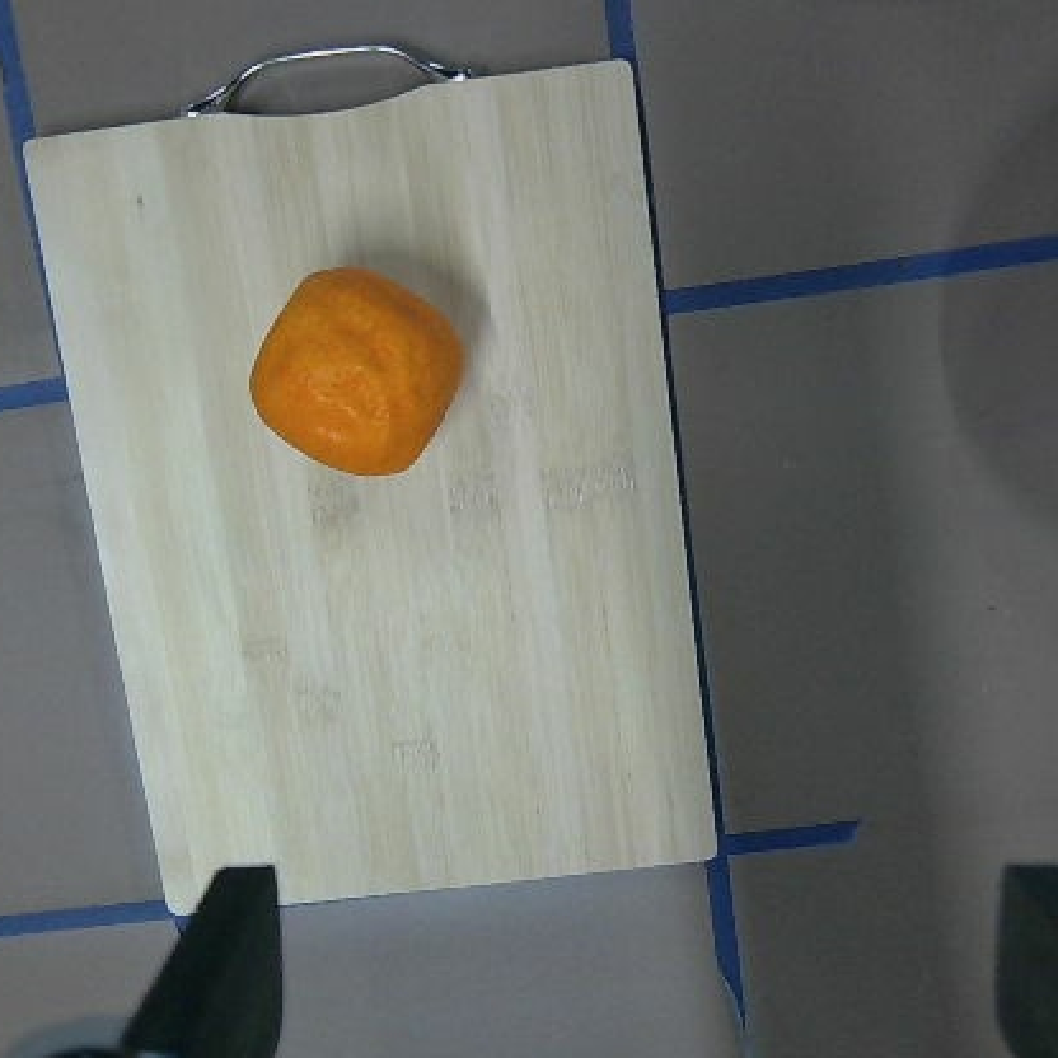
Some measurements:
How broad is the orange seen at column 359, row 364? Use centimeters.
approximately 6.6 centimeters

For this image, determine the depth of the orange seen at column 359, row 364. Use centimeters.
approximately 40.3 centimeters

